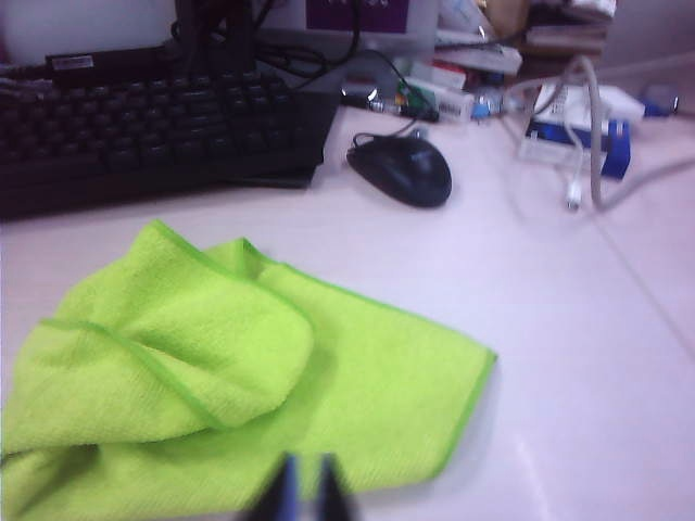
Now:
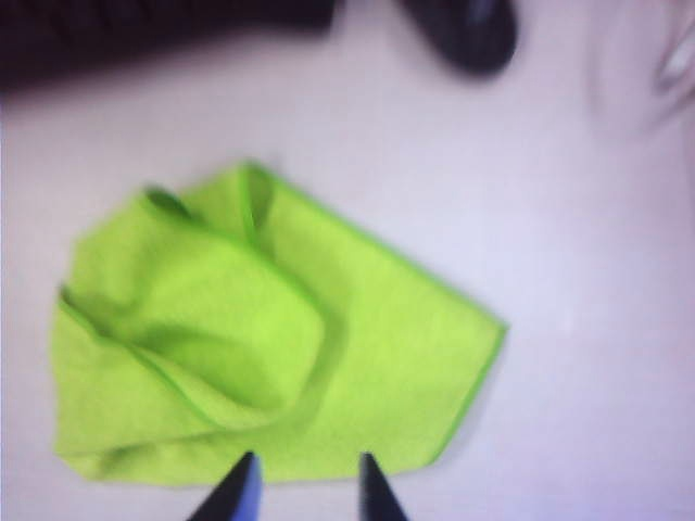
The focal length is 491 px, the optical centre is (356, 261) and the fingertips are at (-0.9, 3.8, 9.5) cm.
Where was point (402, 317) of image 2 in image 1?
[390, 346]
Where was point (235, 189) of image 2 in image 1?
[231, 250]
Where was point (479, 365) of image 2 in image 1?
[474, 374]
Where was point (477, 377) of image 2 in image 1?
[475, 384]
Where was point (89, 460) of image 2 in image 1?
[25, 466]
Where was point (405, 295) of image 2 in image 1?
[391, 329]
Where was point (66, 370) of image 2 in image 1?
[31, 364]
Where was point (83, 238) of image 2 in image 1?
[79, 283]
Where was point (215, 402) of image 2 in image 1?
[203, 383]
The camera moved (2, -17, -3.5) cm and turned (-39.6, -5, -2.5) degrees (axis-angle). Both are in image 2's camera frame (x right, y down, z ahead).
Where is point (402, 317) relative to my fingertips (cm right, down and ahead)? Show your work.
Same point in image 1: (390, 346)
Lens distortion: small
With the camera's turn undone = (390, 346) rotated by (39.6, 5, 2.5) degrees = (447, -18)
Shift in y = -18 - 317 = -335 px
Pixels from centre = -18 - 261 = -279 px
Depth = (focal length * move down - pixels from centre * move ahead) / shift = (491 * (-17) - (-279) * (-3.5)) / (-335) = (-8347 - 976.5) / (-335) = -9323.5 / (-335) = 27.8 cm
Right of the camera = (x - centre x) * depth / focal length = (402 - 356) * 27.8 / 491 = 2.6 cm
Down from the camera = (y - centre y) * depth / focal length = (317 - 261) * 27.8 / 491 = 3.2 cm
From the fingertips = (right, down, depth) - fingertips = (2.6, 3.2, 27.8) - (-0.9, 3.8, 9.5) = (3.5, -0.6, 18.3) cm
Between the fingers? no
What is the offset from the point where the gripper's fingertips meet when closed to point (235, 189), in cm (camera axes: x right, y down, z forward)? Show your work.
Same point in image 1: (231, 250)
Lens distortion: small
With the camera's turn undone = (231, 250) rotated by (39.6, 5, 2.5) degrees = (255, -166)
Shift in y = -166 - 189 = -355 px
Pixels from centre = -166 - 261 = -427 px
Depth = (focal length * move down - pixels from centre * move ahead) / shift = (491 * (-17) - (-427) * (-3.5)) / (-355) = (-8347 - 1494.5) / (-355) = -9841.5 / (-355) = 27.7 cm
Right of the camera = (x - centre x) * depth / focal length = (235 - 356) * 27.7 / 491 = -6.8 cm
Down from the camera = (y - centre y) * depth / focal length = (189 - 261) * 27.7 / 491 = -4.1 cm
From the fingertips = (right, down, depth) - fingertips = (-6.8, -4.1, 27.7) - (-0.9, 3.8, 9.5) = (-5.9, -7.9, 18.2) cm
Between the fingers? no
